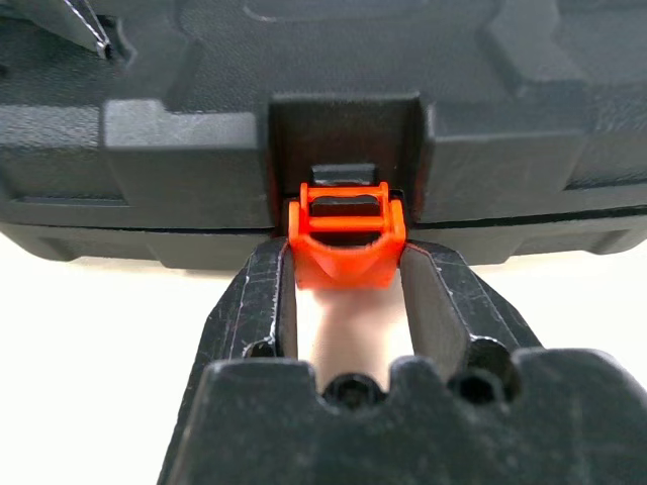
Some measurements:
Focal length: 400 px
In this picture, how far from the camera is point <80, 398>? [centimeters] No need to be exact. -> 12 centimeters
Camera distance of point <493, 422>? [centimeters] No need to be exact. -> 5 centimeters
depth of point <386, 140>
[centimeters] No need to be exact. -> 10 centimeters
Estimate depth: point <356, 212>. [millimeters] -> 102 millimeters
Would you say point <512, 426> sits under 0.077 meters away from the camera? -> yes
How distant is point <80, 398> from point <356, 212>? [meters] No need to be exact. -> 0.10 meters
